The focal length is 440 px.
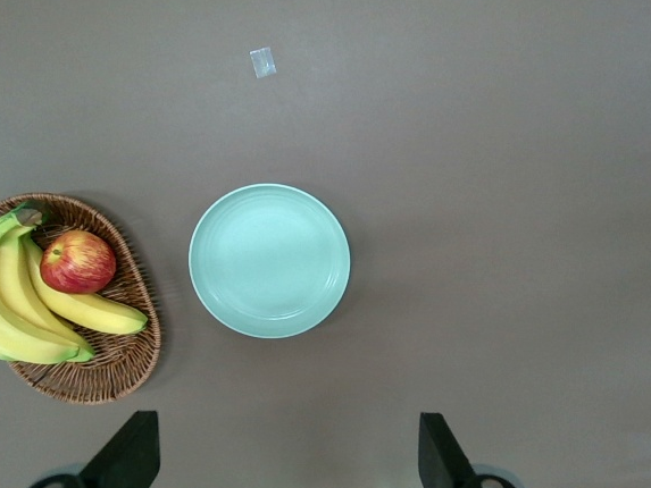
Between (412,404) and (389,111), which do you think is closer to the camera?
(389,111)

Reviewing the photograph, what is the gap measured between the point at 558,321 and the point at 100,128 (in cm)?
63.6

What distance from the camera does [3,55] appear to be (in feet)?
1.638

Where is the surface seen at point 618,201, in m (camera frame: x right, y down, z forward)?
(0.373, -0.054, 0.564)

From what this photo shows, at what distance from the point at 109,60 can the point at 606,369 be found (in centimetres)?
75.7

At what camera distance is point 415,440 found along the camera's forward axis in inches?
24.69

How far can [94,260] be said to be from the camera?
0.491 metres

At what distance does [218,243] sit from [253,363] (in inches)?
6.81

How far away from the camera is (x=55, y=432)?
1.978ft

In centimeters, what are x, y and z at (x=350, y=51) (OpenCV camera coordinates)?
(2.9, -22.2, 51.3)

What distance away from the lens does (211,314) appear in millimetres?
575

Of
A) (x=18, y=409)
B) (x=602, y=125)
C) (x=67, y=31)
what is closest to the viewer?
(x=67, y=31)

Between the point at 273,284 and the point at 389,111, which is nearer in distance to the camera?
the point at 389,111

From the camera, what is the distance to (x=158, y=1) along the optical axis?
0.494 metres

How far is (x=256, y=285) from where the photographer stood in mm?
564

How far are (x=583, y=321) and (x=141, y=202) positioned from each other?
1.974ft

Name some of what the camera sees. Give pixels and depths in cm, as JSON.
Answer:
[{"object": "brown wicker basket", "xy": [123, 363], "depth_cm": 57.2}, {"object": "small pale scrap", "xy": [261, 61], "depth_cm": 51.1}]

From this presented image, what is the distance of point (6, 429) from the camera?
59.9cm
